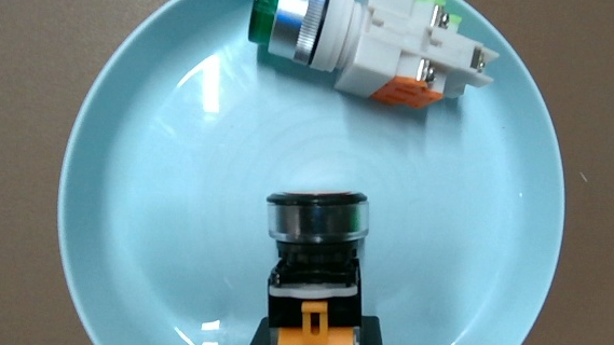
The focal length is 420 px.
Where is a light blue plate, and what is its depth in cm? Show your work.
Position in the image: (161, 190)
Edge pixels: (62, 174), (561, 166)
Apparent span = sqrt((561 - 62)**2 + (174 - 166)**2) = 499 px
Actual span ~ 18.2 cm
Depth = focal length * actual span / apparent span = 420 * 18.2 / 499 = 15.3 cm
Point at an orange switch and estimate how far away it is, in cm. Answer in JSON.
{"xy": [317, 276], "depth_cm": 13.7}
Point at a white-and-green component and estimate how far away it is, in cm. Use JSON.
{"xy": [365, 27], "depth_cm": 13.5}
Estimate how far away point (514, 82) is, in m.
0.166
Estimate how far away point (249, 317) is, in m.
0.161
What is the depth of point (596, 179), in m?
0.197
